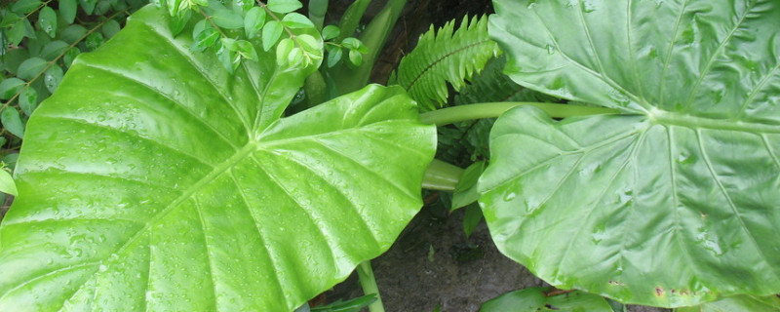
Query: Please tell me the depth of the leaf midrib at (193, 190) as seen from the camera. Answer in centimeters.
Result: 106.7
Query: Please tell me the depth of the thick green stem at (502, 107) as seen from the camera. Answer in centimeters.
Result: 124.1
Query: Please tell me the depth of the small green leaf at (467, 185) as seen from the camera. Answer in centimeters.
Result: 133.1
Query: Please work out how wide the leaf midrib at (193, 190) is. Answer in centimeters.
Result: 1.0
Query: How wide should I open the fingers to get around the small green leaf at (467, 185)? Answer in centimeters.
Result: 4.1
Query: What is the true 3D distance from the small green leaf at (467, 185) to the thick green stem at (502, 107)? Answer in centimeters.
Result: 16.0
